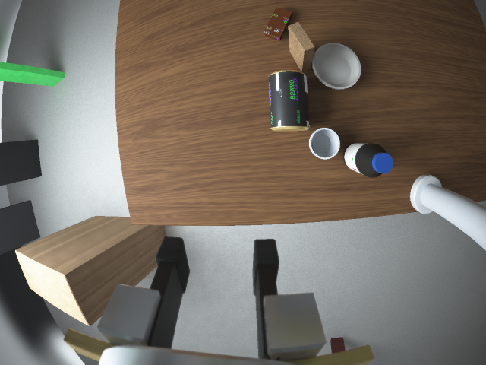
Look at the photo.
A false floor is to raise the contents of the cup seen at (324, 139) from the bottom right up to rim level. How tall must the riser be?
around 4.4 centimetres
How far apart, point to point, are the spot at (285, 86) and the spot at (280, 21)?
around 18.1 centimetres
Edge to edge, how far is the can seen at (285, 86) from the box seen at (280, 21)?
around 9.5 centimetres
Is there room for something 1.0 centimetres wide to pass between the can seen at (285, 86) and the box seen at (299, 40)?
yes
